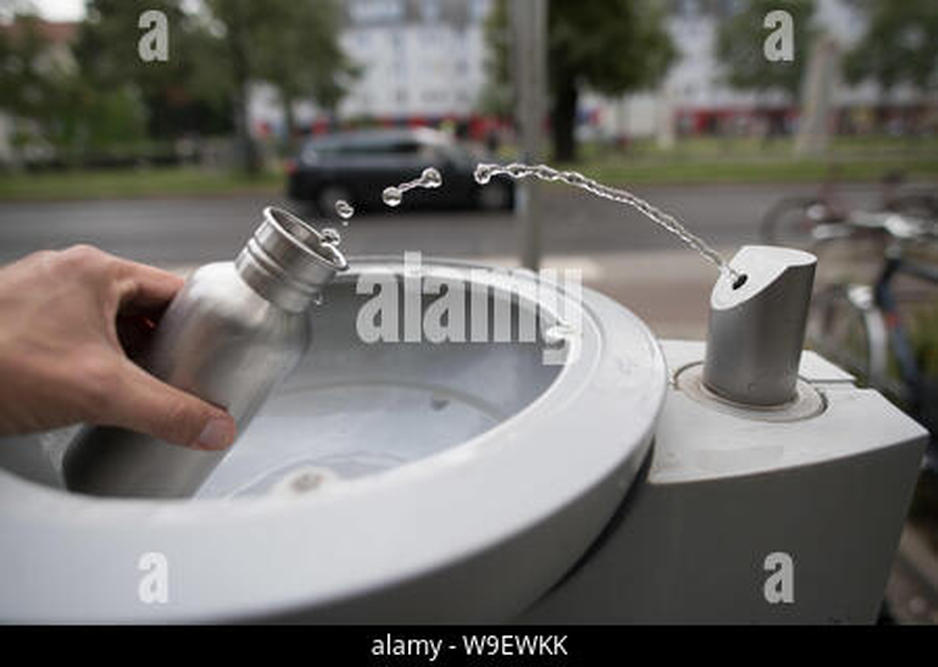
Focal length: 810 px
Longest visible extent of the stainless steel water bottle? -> 193 millimeters.
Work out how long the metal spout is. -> 98 millimeters.
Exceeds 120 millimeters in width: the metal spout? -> No.
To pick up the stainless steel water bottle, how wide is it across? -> 74 millimeters.
